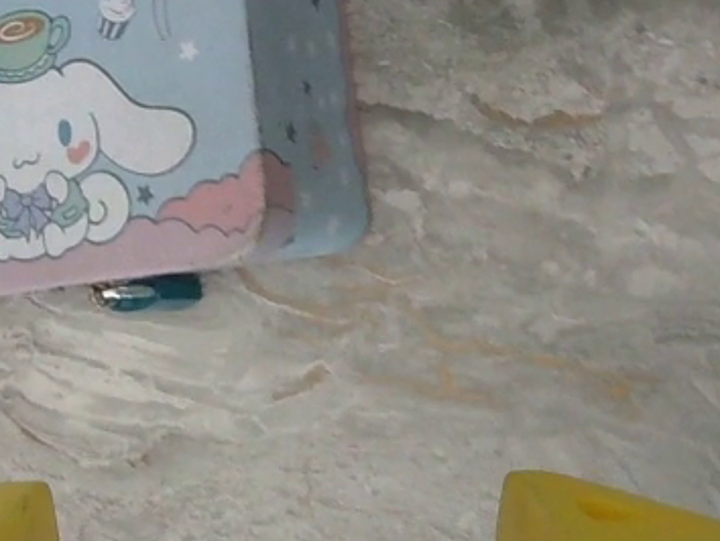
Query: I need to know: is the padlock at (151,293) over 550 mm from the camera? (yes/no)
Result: no
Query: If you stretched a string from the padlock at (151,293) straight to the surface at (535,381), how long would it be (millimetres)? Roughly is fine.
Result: 130
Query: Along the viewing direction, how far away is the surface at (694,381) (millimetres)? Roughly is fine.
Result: 232
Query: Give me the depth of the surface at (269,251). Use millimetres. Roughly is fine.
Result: 218
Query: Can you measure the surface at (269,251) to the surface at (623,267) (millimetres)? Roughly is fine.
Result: 103
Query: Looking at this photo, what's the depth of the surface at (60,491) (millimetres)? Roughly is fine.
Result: 331
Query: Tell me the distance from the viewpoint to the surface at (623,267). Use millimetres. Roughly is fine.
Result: 239
